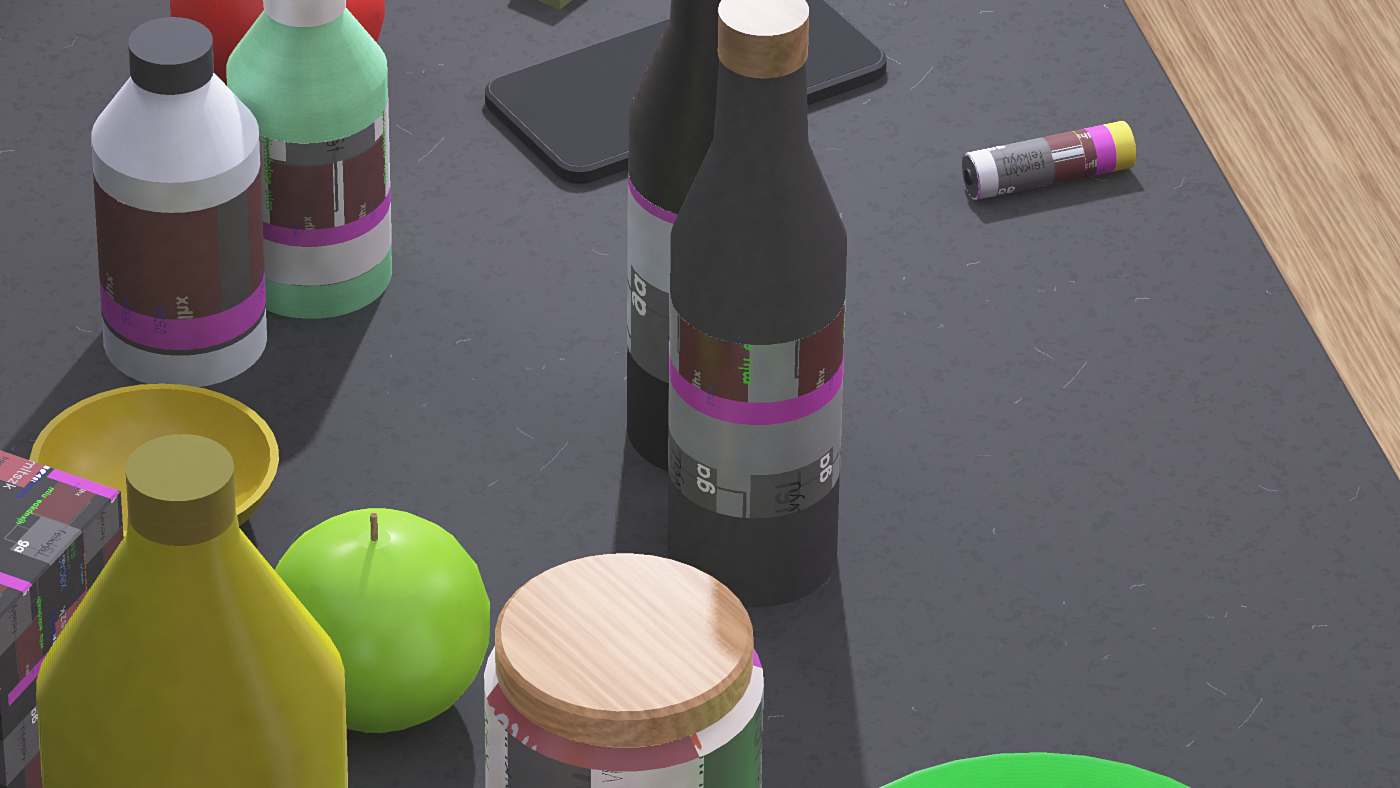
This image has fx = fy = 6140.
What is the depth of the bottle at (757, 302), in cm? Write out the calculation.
True size ~ 5.9 cm
Edges: (670, 301), (844, 304)
Apparent size = sqrt((844 - 670)**2 + (304 - 301)**2) = 174 px
Distance = focal length * true size / apparent size = 6140 * 5.9 / 174 = 208.2 cm
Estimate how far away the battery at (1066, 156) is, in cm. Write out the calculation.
True size ~ 6.8 cm
Edges: (963, 178), (1134, 142)
Apparent size = sqrt((1134 - 963)**2 + (178 - 142)**2) = 175 px
Distance = focal length * true size / apparent size = 6140 * 6.8 / 175 = 238.6 cm
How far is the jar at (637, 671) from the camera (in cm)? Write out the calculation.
True size ~ 8.8 cm
Edges: (485, 671), (762, 671)
Apparent size = 762 - 485 = 277 px
Distance = focal length * true size / apparent size = 6140 * 8.8 / 277 = 195.1 cm
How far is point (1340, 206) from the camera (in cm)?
358.4
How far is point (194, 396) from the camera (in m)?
2.20
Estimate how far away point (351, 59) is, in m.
2.22
